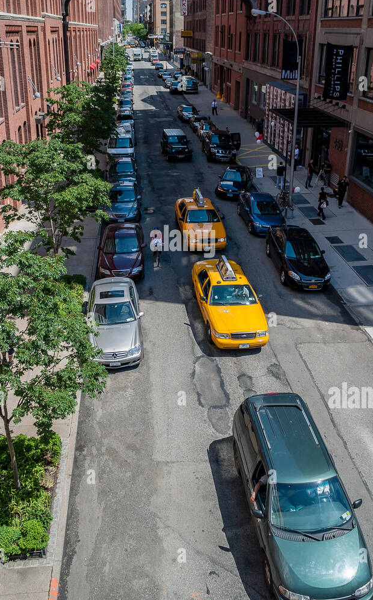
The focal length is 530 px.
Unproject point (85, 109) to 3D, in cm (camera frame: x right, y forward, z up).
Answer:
(-528, 2744, 996)

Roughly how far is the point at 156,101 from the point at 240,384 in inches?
2378

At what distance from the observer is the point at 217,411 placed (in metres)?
13.4

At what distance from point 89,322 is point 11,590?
607cm

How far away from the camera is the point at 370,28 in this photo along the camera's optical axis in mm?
24493

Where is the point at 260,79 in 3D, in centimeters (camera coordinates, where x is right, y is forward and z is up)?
(627, 4451, 1875)

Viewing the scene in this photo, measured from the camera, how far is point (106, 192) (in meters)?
22.3

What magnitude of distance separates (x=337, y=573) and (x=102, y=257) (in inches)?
536

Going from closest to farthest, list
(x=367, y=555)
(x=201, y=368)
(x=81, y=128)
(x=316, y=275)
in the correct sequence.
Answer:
(x=367, y=555) → (x=201, y=368) → (x=316, y=275) → (x=81, y=128)

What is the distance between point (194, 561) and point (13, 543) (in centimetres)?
319

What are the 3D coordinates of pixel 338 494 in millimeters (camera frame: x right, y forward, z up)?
(2669, 9604, -3392)

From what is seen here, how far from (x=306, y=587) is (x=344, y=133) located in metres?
24.9

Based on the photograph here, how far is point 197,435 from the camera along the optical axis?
12640 millimetres

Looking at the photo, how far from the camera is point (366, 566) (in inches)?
346

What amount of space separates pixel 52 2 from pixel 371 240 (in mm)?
33095

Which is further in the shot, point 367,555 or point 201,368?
point 201,368

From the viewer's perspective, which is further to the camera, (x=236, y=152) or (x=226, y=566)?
(x=236, y=152)

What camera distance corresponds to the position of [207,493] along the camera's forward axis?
1107cm

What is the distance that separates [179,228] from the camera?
2407 cm

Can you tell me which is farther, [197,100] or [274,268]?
[197,100]

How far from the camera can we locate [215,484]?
11311mm

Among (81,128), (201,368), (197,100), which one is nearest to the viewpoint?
(201,368)

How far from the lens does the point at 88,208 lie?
83.8 feet
